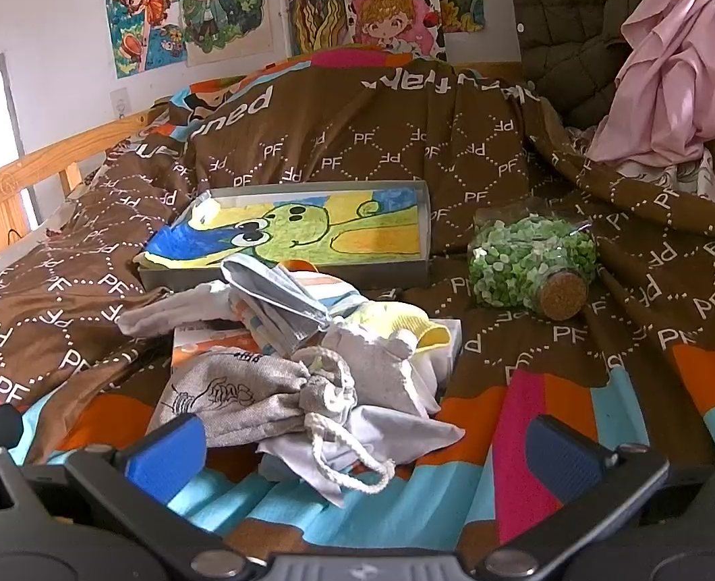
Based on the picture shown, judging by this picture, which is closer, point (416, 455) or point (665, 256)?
point (416, 455)

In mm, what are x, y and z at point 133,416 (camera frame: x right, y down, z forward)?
(-179, 100, 363)

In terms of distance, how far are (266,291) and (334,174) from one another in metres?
0.48

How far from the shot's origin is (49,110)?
1.36 m

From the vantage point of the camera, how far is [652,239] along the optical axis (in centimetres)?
44.6

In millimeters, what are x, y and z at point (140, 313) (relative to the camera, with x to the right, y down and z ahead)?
(-196, 20, 422)

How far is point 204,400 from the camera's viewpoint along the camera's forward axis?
30.9cm

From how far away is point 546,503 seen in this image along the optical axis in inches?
9.66

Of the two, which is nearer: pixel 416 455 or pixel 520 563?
pixel 520 563

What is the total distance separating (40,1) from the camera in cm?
119.1

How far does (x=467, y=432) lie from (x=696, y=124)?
50.3cm

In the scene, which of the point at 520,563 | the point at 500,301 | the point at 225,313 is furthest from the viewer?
the point at 500,301

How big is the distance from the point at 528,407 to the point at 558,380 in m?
0.05

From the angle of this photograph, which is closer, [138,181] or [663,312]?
[663,312]

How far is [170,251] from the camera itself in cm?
63.8

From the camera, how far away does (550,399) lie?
329 mm

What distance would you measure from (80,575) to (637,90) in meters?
0.72

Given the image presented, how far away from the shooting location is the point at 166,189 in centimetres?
81.2

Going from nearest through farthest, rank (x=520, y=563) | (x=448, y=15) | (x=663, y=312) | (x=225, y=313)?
(x=520, y=563) < (x=663, y=312) < (x=225, y=313) < (x=448, y=15)

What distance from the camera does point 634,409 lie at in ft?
0.93

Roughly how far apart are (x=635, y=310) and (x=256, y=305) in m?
0.31

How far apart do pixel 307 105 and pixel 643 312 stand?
0.69 m

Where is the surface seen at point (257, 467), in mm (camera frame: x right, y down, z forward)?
(-70, 123, 329)
